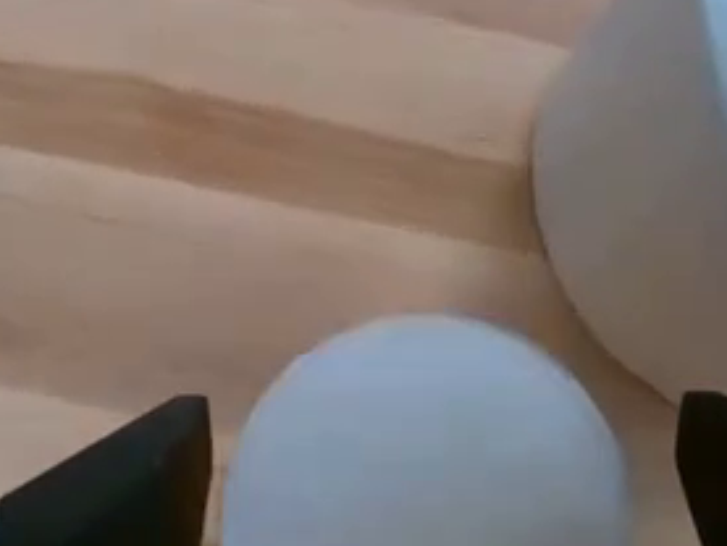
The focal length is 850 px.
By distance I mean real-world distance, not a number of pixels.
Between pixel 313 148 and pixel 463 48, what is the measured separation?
37 millimetres

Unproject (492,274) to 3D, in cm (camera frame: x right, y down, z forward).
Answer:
(2.5, 0.0, 16.3)

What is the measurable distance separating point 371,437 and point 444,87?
8.4 centimetres

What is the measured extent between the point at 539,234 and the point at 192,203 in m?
0.07

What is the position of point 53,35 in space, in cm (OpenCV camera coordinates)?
(-6.0, -4.6, 16.6)

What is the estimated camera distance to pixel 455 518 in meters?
0.11

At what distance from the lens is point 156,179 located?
0.16m

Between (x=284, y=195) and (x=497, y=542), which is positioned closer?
(x=497, y=542)

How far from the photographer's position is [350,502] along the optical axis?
110 mm

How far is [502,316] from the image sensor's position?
162 millimetres

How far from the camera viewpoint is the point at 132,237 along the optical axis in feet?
0.53

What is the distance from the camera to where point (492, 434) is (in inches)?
4.41

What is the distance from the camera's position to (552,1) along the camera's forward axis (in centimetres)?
17.5

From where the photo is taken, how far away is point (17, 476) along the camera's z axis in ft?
0.49

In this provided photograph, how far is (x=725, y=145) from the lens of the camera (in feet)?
0.31

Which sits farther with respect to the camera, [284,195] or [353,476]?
[284,195]

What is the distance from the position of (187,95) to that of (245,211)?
0.084 feet

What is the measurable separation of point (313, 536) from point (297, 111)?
87mm

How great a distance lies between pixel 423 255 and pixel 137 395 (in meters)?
0.06

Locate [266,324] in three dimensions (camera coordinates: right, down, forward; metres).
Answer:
(-0.018, 0.010, 0.159)

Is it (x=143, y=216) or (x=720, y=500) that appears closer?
(x=720, y=500)
